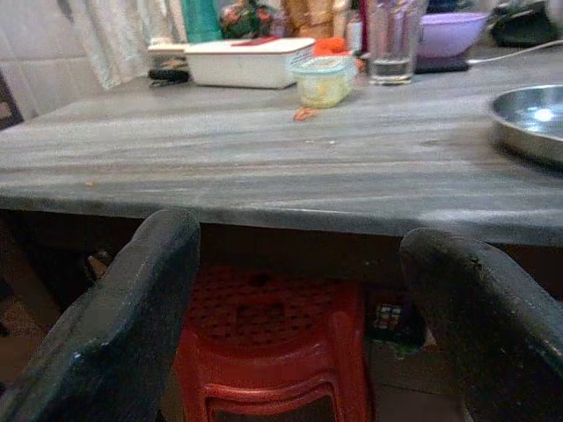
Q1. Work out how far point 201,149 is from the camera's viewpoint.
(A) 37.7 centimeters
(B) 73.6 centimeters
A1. A

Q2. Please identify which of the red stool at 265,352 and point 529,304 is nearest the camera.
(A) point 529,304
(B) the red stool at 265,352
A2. A

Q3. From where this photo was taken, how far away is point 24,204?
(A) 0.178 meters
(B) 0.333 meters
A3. B

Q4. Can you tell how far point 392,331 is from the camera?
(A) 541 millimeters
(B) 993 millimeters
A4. B

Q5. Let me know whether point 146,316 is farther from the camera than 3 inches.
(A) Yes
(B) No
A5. B

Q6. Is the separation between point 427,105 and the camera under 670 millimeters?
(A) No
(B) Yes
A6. B

